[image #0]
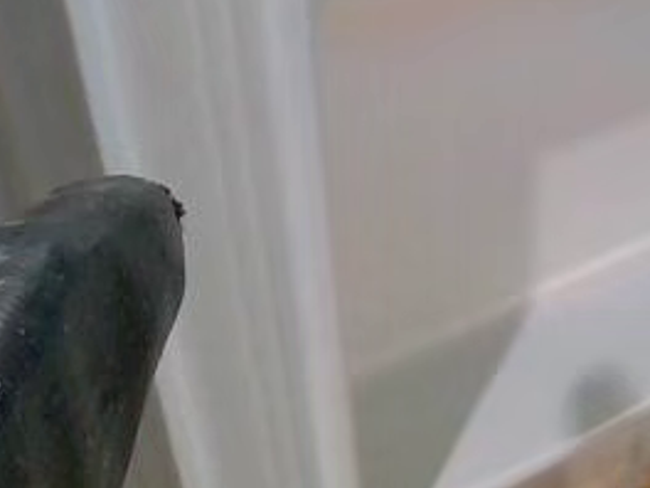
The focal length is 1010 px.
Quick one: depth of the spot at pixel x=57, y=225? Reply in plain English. I'd estimate 8.1cm.
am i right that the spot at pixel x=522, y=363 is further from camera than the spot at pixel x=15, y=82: Yep
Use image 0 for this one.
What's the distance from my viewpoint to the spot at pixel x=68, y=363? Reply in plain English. I'd estimate 7.4cm.
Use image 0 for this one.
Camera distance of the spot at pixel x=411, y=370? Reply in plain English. Estimated at 38.6cm.
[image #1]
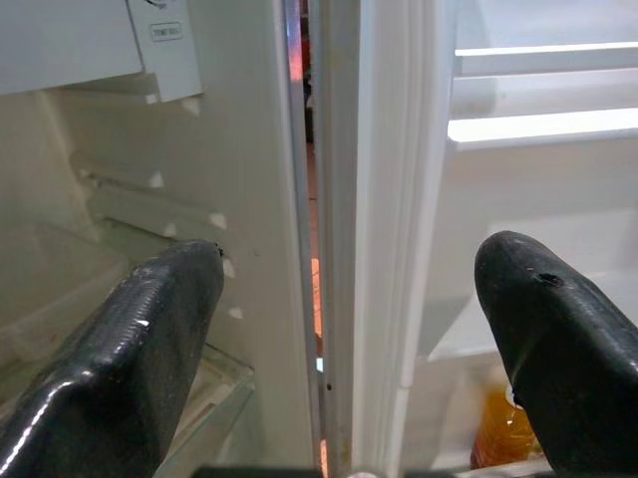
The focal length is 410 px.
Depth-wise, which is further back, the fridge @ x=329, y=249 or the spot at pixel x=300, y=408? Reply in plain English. The spot at pixel x=300, y=408 sits farther back.
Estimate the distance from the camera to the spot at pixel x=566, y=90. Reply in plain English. The spot at pixel x=566, y=90 sits about 27.7cm away.
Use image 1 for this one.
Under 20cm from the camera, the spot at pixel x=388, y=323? Nope
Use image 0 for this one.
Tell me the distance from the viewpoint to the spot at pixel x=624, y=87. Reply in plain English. It's 37.0cm away.
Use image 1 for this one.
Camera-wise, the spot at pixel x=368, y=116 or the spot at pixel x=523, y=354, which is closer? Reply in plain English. That would be the spot at pixel x=523, y=354.
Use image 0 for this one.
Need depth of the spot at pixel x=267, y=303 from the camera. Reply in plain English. The spot at pixel x=267, y=303 sits about 28.0cm away.
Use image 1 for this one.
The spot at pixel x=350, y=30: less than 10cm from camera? Nope
